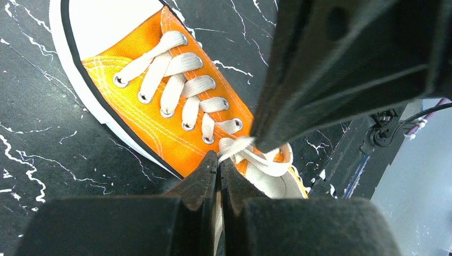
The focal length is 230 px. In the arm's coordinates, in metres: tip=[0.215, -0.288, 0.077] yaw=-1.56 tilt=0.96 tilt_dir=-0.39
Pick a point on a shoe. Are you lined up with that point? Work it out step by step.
Shoe: at (153, 88)
Spot straight below the gripper: (184, 149)
Error right in the image ~ -0.038 m
Error up in the image ~ 0.043 m
Image right, in the arm's axes = (cos(yaw), sin(yaw)) = (cos(-1.56), sin(-1.56)) = (0.011, -1.000)
Image up, in the arm's axes = (-sin(yaw), cos(yaw)) = (1.000, 0.011)
Move = error right * image right + error up * image up = -0.038 * (0.011, -1.000) + 0.043 * (1.000, 0.011) = (0.043, 0.038) m
Goal = tip + move = (0.215, -0.288) + (0.043, 0.038) = (0.258, -0.250) m
Length of the move = sqrt(0.043**2 + 0.038**2) = 0.057 m
Lined up (within 0.02 m)? 0.057 >= 0.02, so no
